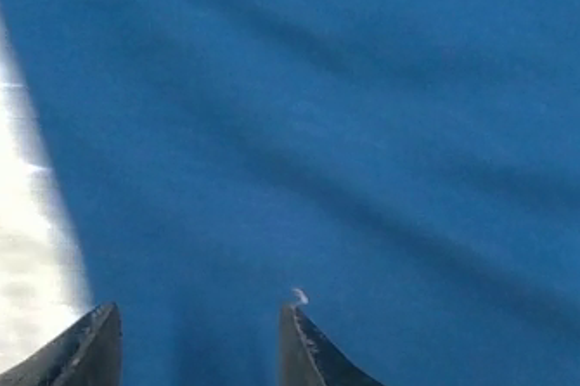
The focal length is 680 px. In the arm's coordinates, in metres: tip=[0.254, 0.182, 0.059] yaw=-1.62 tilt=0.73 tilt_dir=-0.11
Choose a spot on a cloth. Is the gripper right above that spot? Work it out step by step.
Cloth: at (416, 77)
Spot straight below the gripper: (194, 279)
Gap right in the image ≈ 0.061 m
Gap up in the image ≈ 0.057 m
Image right, in the arm's axes = (cos(yaw), sin(yaw)) = (cos(-1.62), sin(-1.62)) = (-0.049, -0.999)
Image up, in the arm's axes = (-sin(yaw), cos(yaw)) = (0.999, -0.049)
Move = gap right × image right + gap up × image up = 0.061 × (-0.049, -0.999) + 0.057 × (0.999, -0.049) = (0.054, -0.064) m
Target = tip + move = (0.254, 0.182) + (0.054, -0.064) = (0.308, 0.118) m
Distance to move = √(0.054² + (-0.064)²) = 0.084 m
Lined up (within 0.02 m)? 0.084 ≥ 0.02, so no
